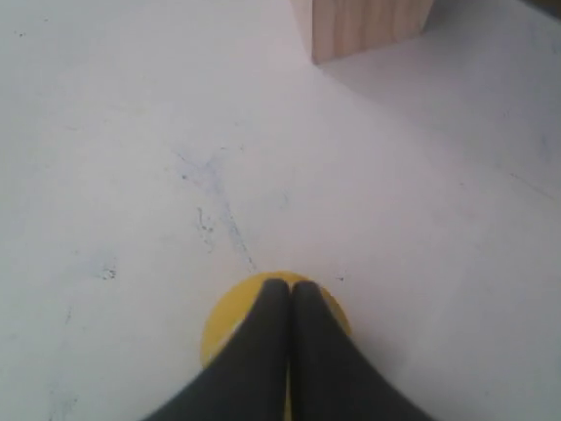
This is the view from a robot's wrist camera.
> How far is the surface at column 122, row 167 from me, looking through this camera (cm)?
24.4 cm
> Would the surface at column 348, row 147 be more than 40 cm from the camera in this shot?
no
> Checking: how far is the surface at column 111, row 134 from my camera right now (cm)?
24.8 cm
> Say how far the surface at column 501, row 96 is from the surface at column 199, row 256. (Unit: cm)
17.1 cm
> What's the distance from my viewpoint to the surface at column 77, row 190 (cm)?
24.2 cm
